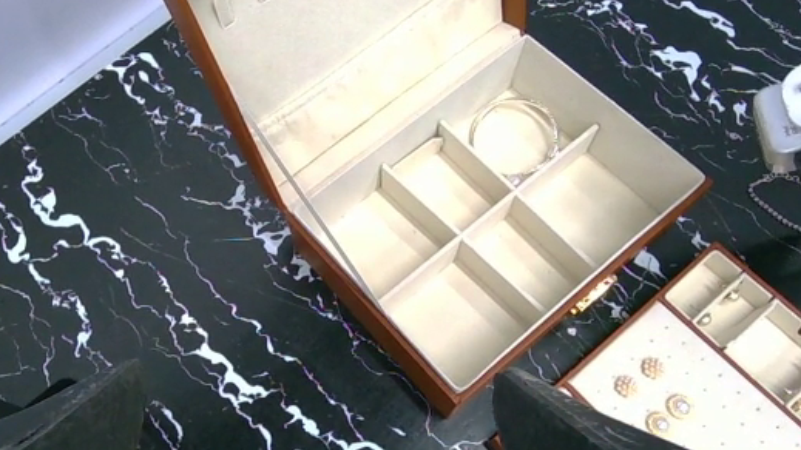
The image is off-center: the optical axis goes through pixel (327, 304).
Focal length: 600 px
Input: With axes x right, y down, z forward, give the vector in cm that goes from the camera to the marble.
Output: [-17.2, -5.5, 48.4]
Input: Relative to the camera, where is the box lid? Axes are x right, y down, z forward; units are cm.
Output: [-0.8, -16.4, 35.7]
